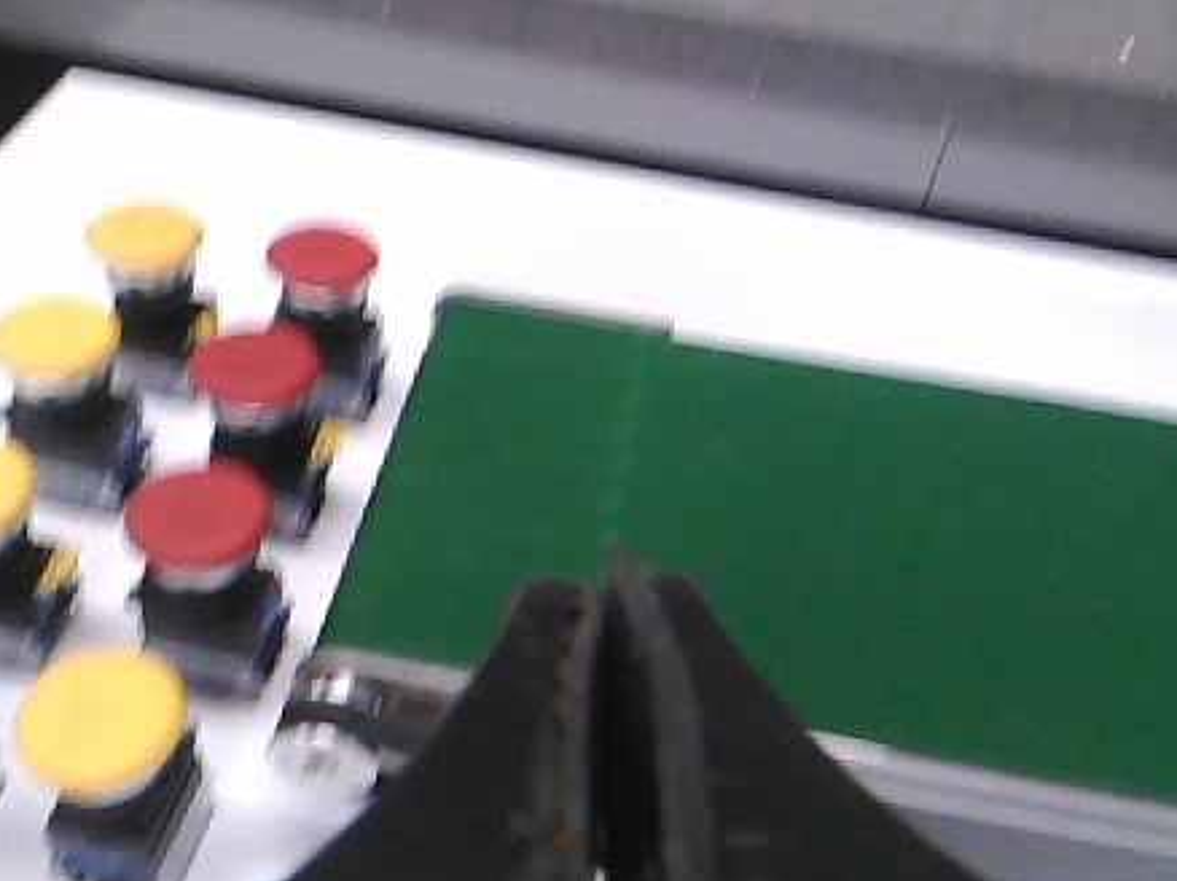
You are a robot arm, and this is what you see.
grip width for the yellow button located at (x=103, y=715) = 3.6 cm.
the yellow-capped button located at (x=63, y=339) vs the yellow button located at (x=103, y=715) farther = The yellow-capped button.
